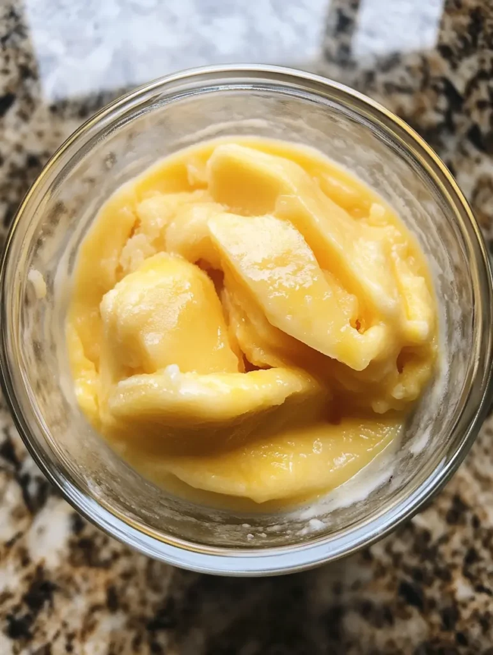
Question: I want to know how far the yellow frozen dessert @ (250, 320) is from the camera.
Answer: approx. 20.3 cm

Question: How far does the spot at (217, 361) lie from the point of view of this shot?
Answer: approx. 20.1 cm

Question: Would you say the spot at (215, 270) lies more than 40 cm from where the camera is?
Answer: no

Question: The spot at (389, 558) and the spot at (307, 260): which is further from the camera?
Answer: the spot at (389, 558)

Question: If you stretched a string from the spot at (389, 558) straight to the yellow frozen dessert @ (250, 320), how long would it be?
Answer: approx. 7.1 cm

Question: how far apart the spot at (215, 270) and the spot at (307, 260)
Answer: approx. 2.3 cm

